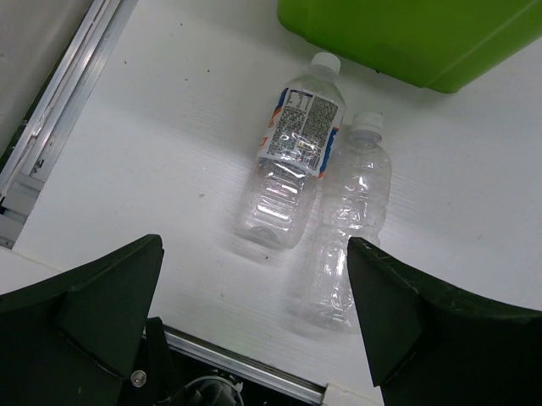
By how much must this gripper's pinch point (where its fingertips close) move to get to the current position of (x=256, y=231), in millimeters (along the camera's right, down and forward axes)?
(-2, 6, 148)

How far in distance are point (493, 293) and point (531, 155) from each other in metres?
0.163

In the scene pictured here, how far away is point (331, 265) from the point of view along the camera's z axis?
12.01 inches

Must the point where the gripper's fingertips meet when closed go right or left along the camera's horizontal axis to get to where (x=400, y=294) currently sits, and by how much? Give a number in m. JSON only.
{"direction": "right", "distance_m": 0.043}

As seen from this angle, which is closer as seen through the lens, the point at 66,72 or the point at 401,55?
the point at 401,55

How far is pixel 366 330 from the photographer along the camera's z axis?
12.1cm

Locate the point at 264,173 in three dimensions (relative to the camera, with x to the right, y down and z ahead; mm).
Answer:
(0, -29, 295)

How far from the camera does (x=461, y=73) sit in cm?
33.5

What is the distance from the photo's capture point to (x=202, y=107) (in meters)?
0.362

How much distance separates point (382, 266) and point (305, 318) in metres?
0.251

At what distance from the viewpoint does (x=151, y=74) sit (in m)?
0.365

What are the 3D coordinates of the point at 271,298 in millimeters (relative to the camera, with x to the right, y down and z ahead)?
(7, 94, 340)

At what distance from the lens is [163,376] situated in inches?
12.48

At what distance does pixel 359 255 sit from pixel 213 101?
28.4 centimetres

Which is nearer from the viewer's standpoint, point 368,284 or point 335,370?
point 368,284

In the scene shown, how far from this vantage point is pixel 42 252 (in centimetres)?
33.6

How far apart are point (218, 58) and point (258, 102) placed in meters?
0.069

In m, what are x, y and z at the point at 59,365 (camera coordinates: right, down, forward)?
(-0.048, 0.038, 0.077)

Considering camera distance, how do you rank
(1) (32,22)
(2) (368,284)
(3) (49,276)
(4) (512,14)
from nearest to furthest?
(2) (368,284), (4) (512,14), (3) (49,276), (1) (32,22)

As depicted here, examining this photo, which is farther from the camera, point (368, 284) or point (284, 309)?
point (284, 309)

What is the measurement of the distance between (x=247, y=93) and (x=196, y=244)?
174mm

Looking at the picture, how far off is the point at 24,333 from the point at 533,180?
0.466 metres

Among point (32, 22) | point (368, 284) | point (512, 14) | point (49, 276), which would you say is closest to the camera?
point (368, 284)

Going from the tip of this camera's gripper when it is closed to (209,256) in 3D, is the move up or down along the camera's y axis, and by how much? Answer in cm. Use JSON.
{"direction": "down", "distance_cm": 3.5}

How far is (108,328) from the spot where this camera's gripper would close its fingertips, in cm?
6.8

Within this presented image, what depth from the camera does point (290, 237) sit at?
301mm

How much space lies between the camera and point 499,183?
0.367m
